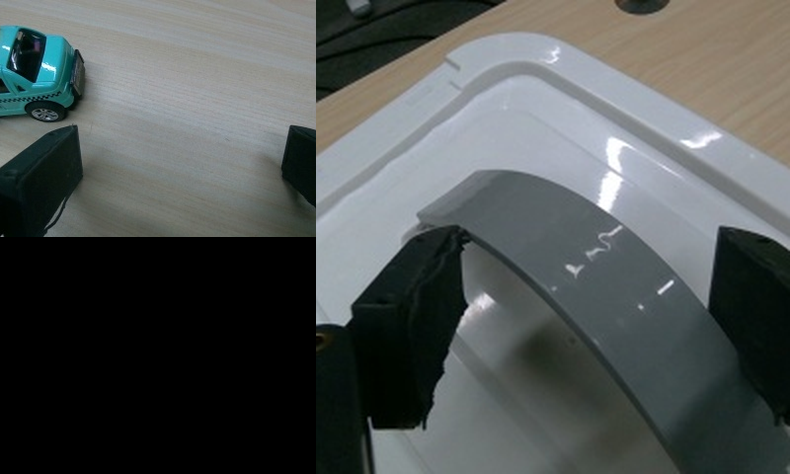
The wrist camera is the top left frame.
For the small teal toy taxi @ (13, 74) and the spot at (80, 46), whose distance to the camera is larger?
The spot at (80, 46)
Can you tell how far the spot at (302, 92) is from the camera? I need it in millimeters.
Approx. 115 mm
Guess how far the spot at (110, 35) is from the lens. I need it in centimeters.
Approx. 13.9 cm
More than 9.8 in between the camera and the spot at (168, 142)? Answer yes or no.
No
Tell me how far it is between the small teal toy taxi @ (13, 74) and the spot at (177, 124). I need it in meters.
Approx. 0.074 m
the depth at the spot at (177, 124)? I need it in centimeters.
Approx. 10.8 cm
